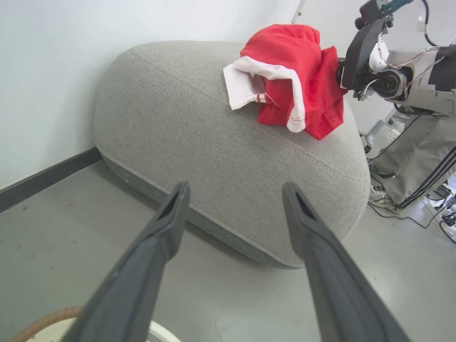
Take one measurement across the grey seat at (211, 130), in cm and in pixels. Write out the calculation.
Real size ~ 55.1 cm
Endpoints: (108, 70), (360, 217)
Apparent size = sqrt((360 - 108)**2 + (217 - 70)**2) = 292 px
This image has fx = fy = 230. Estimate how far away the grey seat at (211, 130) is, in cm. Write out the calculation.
Distance from the camera = focal length * real size / apparent size = 230 * 55.1 / 292 = 43.4 cm
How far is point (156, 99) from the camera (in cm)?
40.1
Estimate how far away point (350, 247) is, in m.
0.821
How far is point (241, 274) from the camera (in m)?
0.548
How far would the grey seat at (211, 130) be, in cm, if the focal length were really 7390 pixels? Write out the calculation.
Distance from the camera = focal length * real size / apparent size = 7390 * 55.1 / 292 = 1394.5 cm
